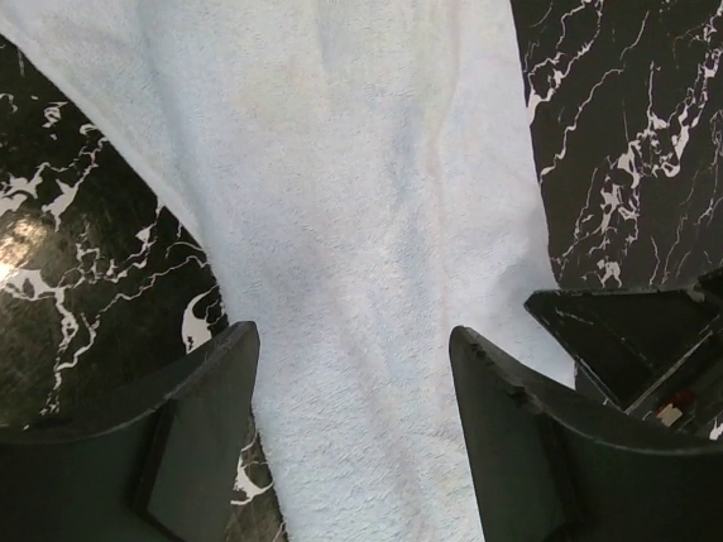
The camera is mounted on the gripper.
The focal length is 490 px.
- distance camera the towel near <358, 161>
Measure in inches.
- It's about 10.9 in away.
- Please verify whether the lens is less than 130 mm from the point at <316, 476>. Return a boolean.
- False
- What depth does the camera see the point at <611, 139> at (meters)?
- It's roughly 0.366 m from the lens.
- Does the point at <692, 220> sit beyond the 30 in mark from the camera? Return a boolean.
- False
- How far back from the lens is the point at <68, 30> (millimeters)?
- I'd say 217 mm.
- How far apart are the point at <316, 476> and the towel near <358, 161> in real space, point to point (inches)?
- Roughly 6.9 in in a straight line.
